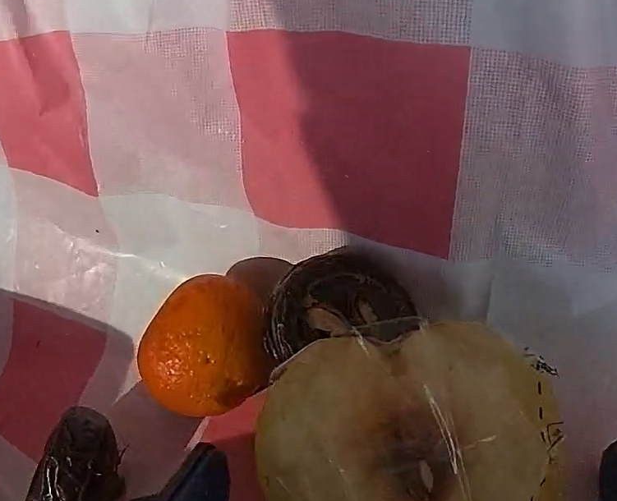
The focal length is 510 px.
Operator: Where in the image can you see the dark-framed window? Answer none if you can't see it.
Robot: none
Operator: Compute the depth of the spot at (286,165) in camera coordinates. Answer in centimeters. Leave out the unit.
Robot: 13.1
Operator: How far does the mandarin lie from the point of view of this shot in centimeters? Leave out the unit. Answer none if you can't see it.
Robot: 12.6
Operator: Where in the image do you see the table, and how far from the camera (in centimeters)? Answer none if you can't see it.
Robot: (579,130), 9.6 cm
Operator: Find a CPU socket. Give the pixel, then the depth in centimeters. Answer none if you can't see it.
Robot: none
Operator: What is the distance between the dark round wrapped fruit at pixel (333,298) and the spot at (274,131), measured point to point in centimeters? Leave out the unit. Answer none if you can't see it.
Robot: 4.4
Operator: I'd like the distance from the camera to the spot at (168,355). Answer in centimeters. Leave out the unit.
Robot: 12.6
